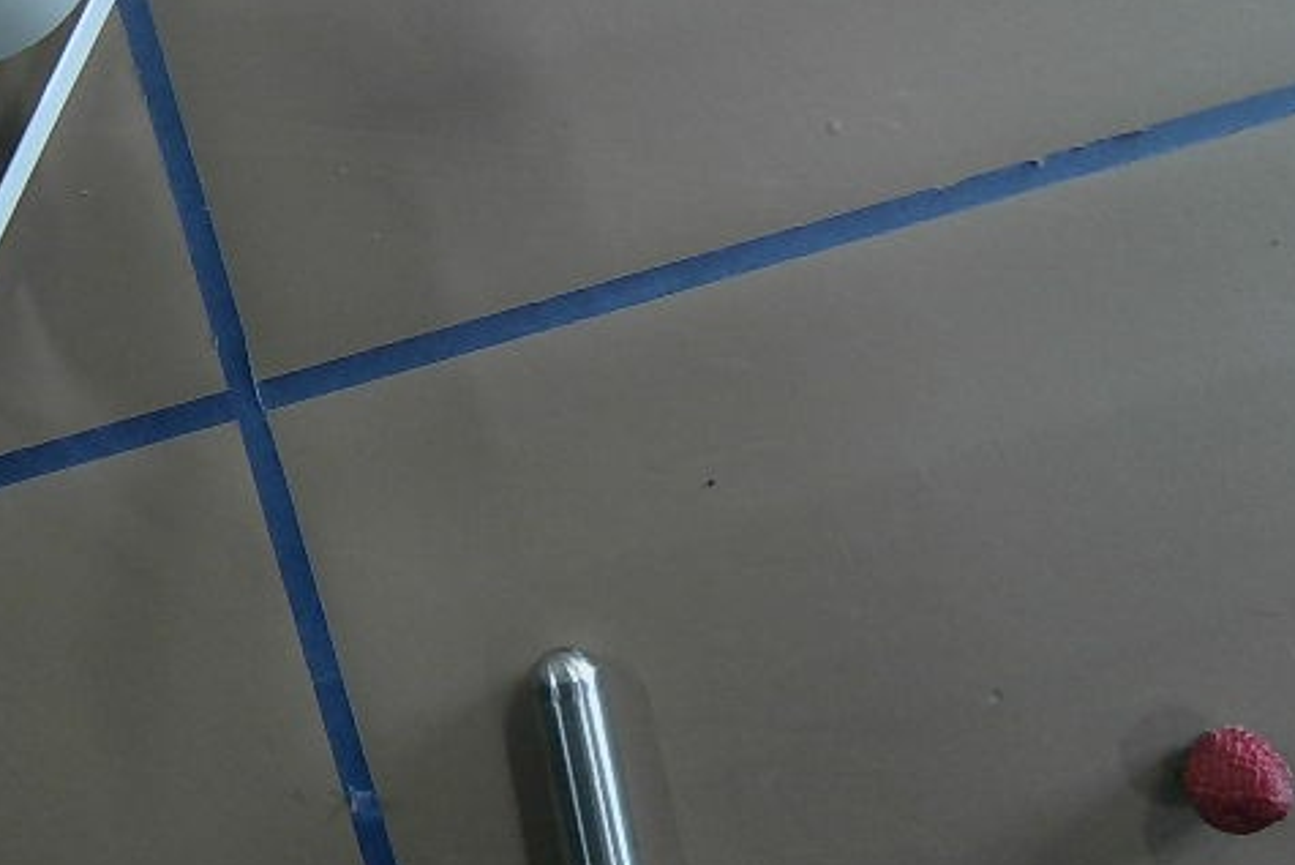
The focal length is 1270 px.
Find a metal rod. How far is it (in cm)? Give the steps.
Pixel: (565, 678)
Edges: (563, 829), (627, 816)
Size in the image = √((627 - 563)² + (829 - 816)²) = 65 px
Actual size ≈ 2.0 cm
Depth = focal length × actual size / size in the image = 1270 × 2.0 / 65 = 39.1 cm
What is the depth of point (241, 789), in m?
0.406
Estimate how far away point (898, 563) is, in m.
0.408
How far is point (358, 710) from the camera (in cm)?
40.7
